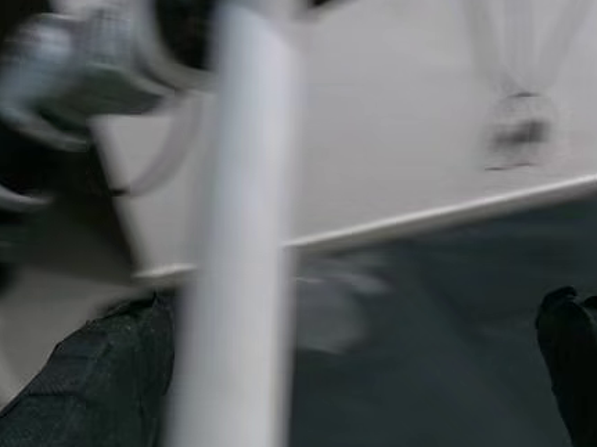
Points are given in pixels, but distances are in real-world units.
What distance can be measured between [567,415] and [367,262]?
1.286 ft

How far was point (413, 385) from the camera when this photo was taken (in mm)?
355

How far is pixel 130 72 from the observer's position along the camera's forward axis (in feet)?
0.970

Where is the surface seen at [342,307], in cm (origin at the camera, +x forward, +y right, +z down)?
(42.8, 3.5, 6.6)

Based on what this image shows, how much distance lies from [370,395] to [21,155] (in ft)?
0.848

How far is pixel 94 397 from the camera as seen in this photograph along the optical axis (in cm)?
7.1

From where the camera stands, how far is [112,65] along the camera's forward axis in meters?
0.297

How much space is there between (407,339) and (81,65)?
0.885 feet

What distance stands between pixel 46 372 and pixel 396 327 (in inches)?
13.84

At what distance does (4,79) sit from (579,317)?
0.338 m

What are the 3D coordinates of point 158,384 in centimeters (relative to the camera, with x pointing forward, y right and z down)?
(9.0, -2.3, 2.6)

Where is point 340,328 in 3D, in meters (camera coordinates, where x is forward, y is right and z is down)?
(0.408, 0.031, 0.078)

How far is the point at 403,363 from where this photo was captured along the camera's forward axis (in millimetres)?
373

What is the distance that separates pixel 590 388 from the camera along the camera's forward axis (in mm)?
81

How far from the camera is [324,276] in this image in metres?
0.465

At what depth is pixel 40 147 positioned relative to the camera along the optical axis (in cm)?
33.7

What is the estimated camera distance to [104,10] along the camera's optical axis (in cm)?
30.0

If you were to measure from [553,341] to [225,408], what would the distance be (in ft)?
0.324
